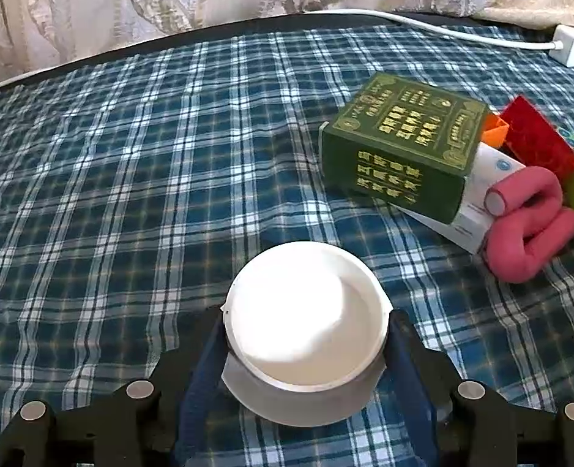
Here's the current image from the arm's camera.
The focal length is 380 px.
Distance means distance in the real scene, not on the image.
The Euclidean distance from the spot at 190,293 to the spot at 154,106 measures 17.7 cm.
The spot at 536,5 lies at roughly 32.0 cm from the camera.
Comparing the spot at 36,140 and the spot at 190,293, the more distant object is the spot at 36,140.
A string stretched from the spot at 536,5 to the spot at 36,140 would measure 55.5 cm.
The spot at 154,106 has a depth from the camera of 27.3 cm.
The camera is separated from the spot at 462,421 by 6.9 cm.
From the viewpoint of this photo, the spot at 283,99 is 26.4 cm away.
